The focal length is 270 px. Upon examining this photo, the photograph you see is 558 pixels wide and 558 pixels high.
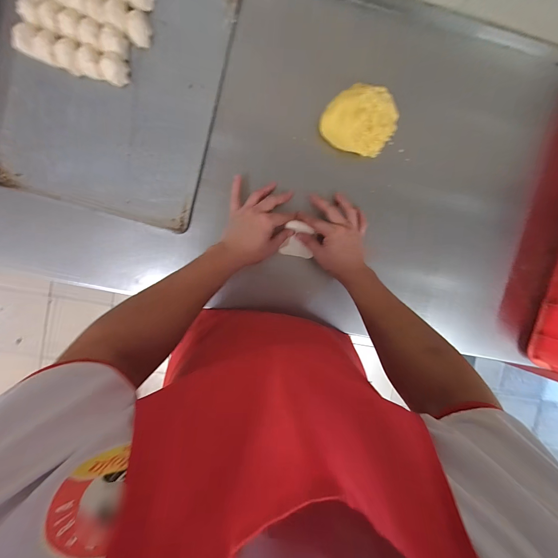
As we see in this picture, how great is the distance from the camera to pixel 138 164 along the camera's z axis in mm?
488

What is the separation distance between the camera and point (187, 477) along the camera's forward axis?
0.493 feet

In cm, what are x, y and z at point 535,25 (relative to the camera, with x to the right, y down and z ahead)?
(48.7, -48.0, 51.3)

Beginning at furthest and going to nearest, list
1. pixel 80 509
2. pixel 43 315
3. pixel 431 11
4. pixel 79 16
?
pixel 43 315 > pixel 431 11 > pixel 79 16 > pixel 80 509

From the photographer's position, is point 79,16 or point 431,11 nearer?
point 79,16

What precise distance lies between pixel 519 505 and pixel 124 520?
238mm

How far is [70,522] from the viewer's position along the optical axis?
135 mm

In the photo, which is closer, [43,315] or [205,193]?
[205,193]

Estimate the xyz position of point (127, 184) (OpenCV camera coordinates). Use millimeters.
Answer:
(-273, -171, 489)

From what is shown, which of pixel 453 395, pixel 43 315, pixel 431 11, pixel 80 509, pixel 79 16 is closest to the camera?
pixel 80 509

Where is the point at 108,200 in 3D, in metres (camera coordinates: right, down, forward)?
(-0.310, -0.143, 0.492)

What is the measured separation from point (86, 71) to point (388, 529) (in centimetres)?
69.7

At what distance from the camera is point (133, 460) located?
163mm

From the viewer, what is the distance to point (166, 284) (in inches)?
14.14

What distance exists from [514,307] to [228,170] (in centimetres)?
66.3

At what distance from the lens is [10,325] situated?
1.277 meters

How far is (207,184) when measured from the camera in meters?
0.499

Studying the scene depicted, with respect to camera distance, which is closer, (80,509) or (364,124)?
(80,509)

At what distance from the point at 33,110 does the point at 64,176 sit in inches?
4.51

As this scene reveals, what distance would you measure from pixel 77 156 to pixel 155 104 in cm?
16.7

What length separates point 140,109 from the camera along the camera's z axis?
0.481m

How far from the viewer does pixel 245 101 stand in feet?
1.613

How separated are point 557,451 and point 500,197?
84.95 inches
